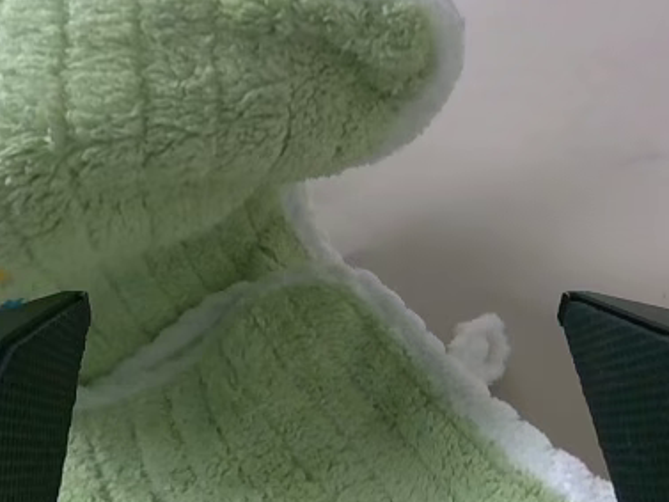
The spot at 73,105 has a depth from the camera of 10.7 cm.
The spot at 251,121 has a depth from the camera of 11.6 cm.
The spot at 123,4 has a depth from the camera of 10.8 cm.
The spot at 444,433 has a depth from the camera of 16.3 cm.
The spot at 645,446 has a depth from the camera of 8.7 cm.
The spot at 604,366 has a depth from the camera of 9.7 cm.
